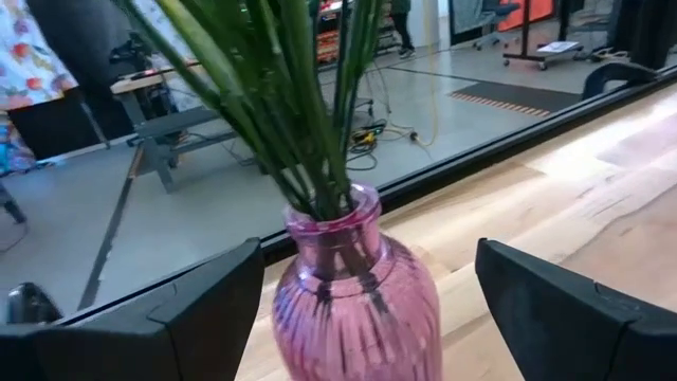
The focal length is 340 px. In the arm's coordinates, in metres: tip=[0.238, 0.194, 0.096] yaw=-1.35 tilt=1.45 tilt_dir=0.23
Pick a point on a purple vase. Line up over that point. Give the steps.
Purple vase: pixel (355, 303)
Spot straight below the gripper: (373, 253)
Gap right in the image ≈ -0.008 m
Gap up in the image ≈ -0.012 m
Image right, in the arm's axes = (cos(yaw), sin(yaw)) = (cos(-1.35), sin(-1.35)) = (0.219, -0.976)
Image up, in the arm's axes = (-sin(yaw), cos(yaw)) = (0.976, 0.219)
Move = gap right * image right + gap up * image up = -0.008 * (0.219, -0.976) + (-0.012) * (0.976, 0.219) = (-0.013, 0.005) m
Target = tip + move = (0.238, 0.194) + (-0.013, 0.005) = (0.225, 0.199) m
Length of the move = sqrt((-0.013)^2 + 0.005^2) = 0.014 m
Already lined up (within 0.02 m)? 0.014 < 0.02, so yes
